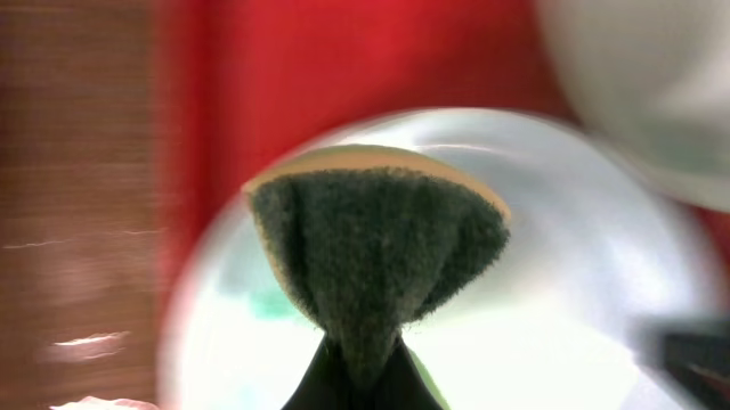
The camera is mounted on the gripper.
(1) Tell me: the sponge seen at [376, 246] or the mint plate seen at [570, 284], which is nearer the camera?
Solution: The sponge, I think.
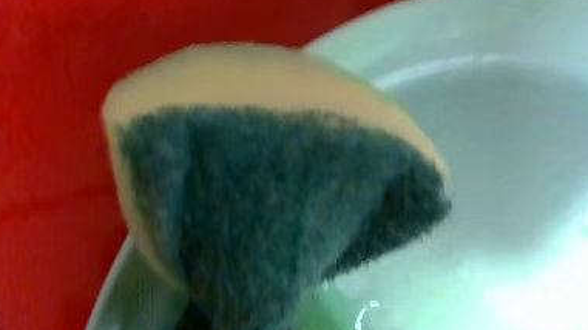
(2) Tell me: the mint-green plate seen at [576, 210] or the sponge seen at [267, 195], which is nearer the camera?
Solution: The sponge, I think.
